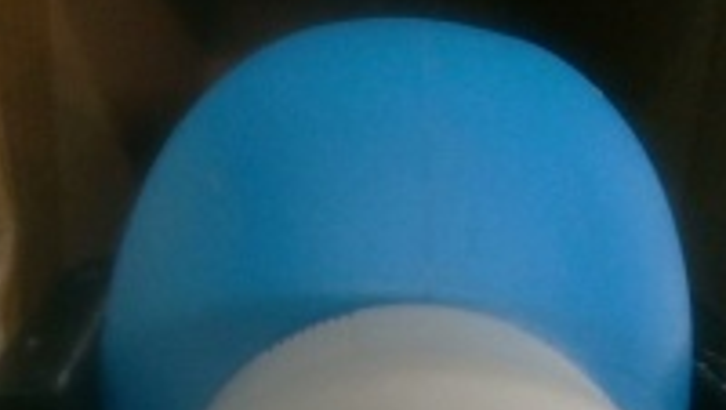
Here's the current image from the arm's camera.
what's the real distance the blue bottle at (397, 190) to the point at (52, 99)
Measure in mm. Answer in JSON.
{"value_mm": 58}

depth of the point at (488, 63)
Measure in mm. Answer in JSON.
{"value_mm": 82}

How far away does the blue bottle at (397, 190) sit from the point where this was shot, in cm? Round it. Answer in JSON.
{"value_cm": 7}

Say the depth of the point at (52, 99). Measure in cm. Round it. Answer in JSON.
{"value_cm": 11}

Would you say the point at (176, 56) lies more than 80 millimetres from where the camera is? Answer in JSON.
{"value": true}

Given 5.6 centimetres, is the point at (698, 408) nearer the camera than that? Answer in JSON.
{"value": false}

